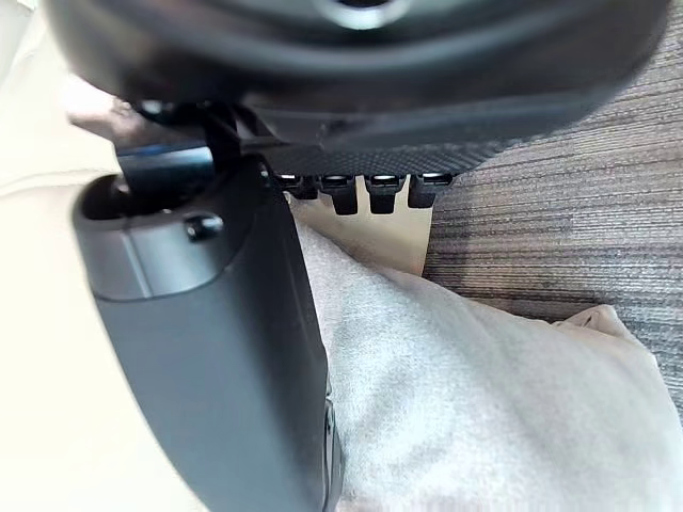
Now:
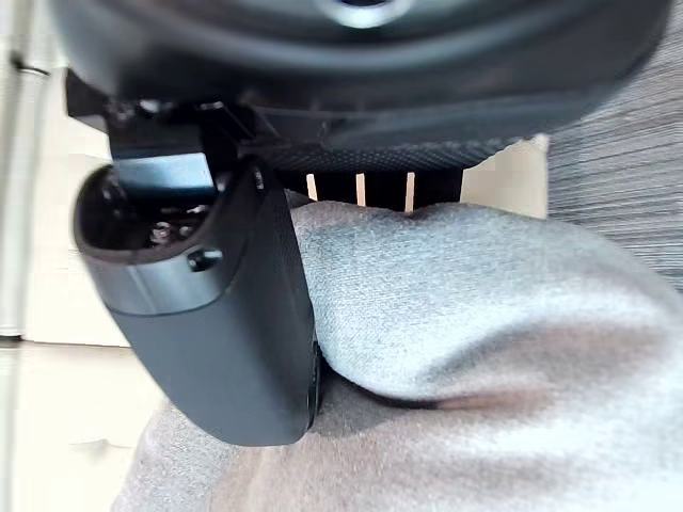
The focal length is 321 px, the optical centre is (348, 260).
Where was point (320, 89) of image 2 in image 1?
on the gripper
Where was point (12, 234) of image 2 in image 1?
out of view
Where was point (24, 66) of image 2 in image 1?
out of view
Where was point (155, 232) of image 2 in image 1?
moved
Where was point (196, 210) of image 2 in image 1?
moved
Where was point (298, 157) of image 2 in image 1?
on the gripper
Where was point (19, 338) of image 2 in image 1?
out of view
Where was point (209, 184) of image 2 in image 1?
moved
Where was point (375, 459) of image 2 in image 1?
out of view
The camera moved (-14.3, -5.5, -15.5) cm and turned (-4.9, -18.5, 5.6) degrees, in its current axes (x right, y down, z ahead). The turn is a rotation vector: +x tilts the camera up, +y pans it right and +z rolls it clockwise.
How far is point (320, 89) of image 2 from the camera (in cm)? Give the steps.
Same point in image 1: it moves with the camera, so can't triangulate
Estimated depth ≈ 5.1 cm
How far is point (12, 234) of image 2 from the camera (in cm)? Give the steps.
Same point in image 1: out of view, so can't triangulate
Estimated depth ≈ 77.0 cm
